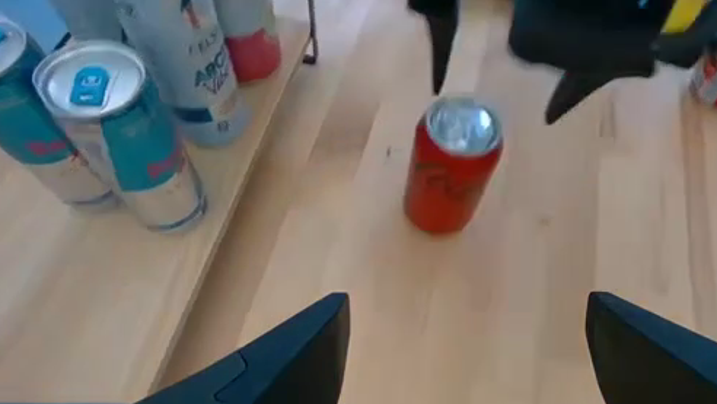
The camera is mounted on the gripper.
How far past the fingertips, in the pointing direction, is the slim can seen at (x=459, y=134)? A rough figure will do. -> 9 inches.
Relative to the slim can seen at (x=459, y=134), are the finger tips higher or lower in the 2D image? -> Lower.
